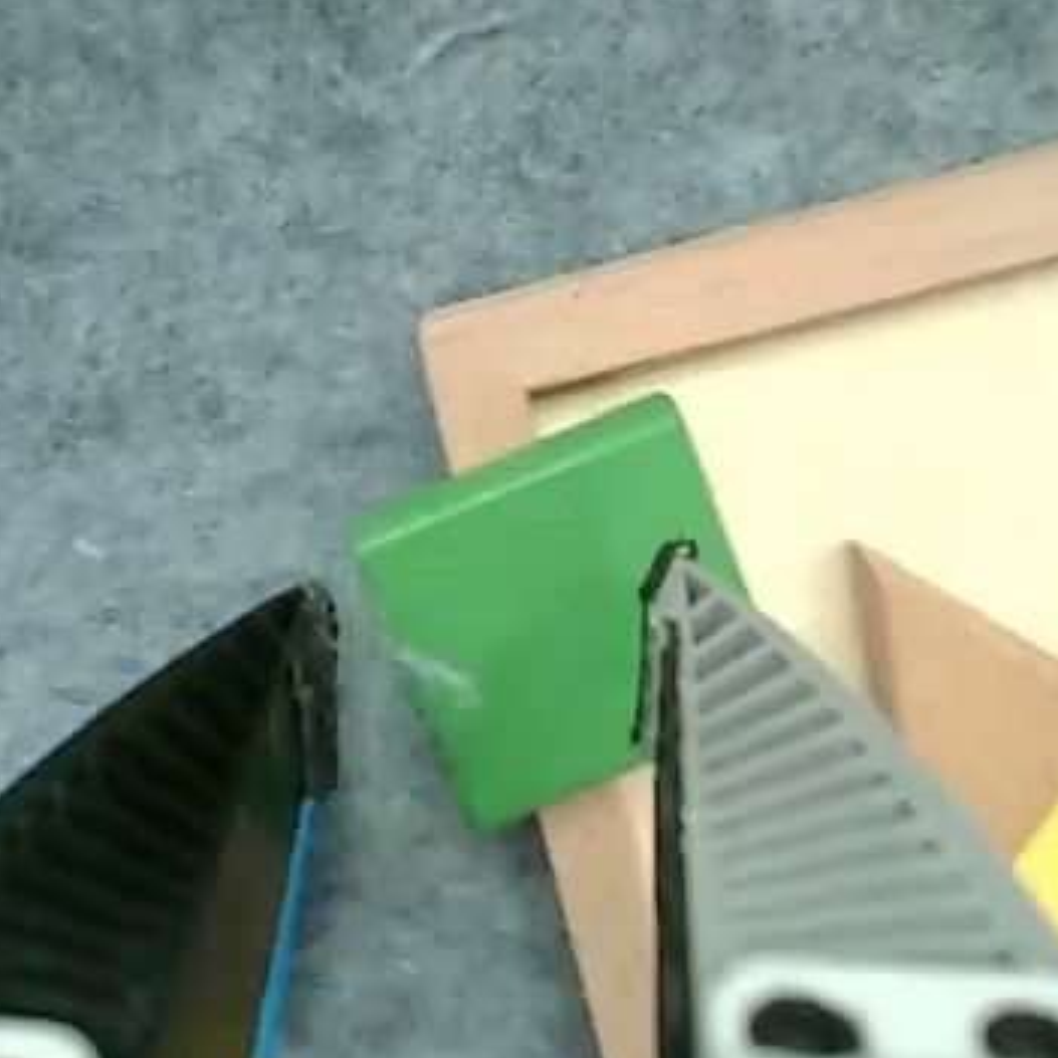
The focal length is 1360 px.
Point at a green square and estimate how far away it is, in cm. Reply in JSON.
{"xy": [507, 568], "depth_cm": 12.9}
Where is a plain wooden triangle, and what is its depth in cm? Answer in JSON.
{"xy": [996, 718], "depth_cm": 14.5}
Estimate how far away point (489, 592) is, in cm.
12.9
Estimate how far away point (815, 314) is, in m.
0.136
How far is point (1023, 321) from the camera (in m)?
0.142
